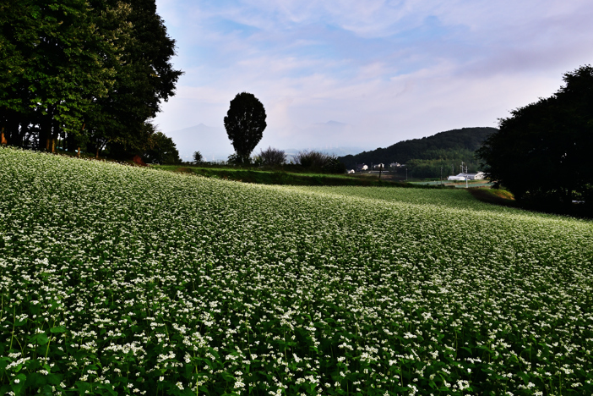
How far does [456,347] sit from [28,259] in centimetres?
852

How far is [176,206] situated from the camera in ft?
47.7

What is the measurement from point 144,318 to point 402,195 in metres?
35.6

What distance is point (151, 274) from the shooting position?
7.82m

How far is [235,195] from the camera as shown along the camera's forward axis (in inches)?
791

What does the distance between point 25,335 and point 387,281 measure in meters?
7.42

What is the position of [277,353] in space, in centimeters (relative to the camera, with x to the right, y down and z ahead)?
(-32, 235, 566)

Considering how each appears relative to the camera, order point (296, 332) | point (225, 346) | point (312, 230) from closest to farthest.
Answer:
point (225, 346)
point (296, 332)
point (312, 230)

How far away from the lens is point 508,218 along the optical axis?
73.7 feet

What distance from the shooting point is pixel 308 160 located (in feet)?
178

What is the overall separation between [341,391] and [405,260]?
7058mm

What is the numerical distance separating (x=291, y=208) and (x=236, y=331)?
487 inches

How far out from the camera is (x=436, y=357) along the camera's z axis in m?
5.85

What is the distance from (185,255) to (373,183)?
43.5 m

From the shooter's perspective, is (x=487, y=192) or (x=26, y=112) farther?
(x=487, y=192)

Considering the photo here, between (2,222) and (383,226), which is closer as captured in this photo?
(2,222)

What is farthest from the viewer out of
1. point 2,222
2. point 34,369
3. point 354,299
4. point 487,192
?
point 487,192

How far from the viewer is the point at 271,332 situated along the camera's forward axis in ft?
20.5

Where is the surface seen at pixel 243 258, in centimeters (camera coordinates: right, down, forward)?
(-143, 157, 950)

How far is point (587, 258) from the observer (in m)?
13.3

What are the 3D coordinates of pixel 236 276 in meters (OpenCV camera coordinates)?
(-1.40, 1.77, 8.25)

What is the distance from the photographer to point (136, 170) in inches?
980

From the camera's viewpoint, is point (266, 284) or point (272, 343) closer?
point (272, 343)
